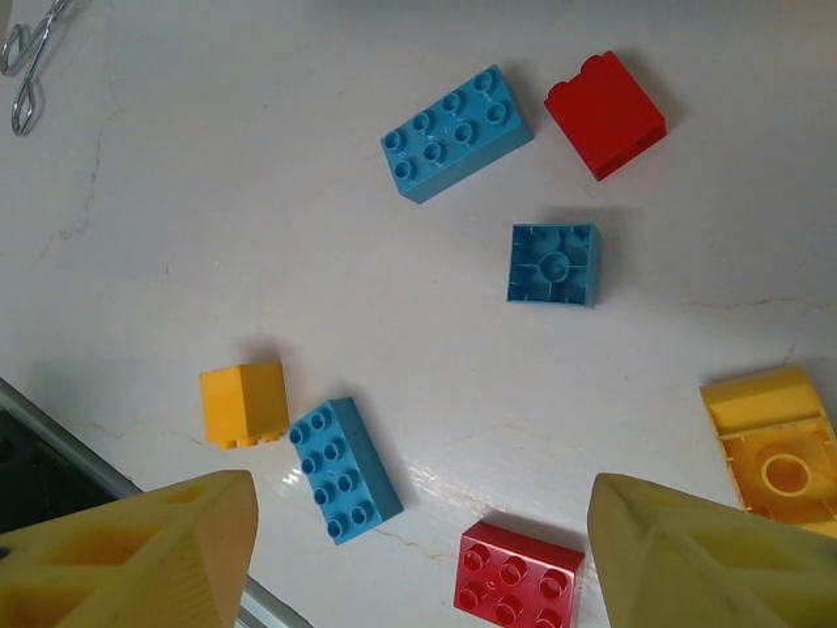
Q1. Would the blue brick at <475, 124> have a smaller row number than the blue lego at <553, 255> in an image array where row 0 is the top?
Options: no | yes
A1. yes

Q2. If I add a logo on one half, which half makes it overlap the yellow lego at <245, 404>, right or left?
Options: left | right
A2. left

Q3. Sweeping across the picture rightward, which of the yellow lego at <245, 404> or the blue lego at <553, 255> gets touched last?
Options: the yellow lego | the blue lego
A3. the blue lego

Q4. To place a caption next to the blue lego at <553, 255> outside the gap between the blue lego at <553, 255> and the gripper, should it sit to the right or left of the blue lego at <553, 255>?
Options: right | left
A4. right

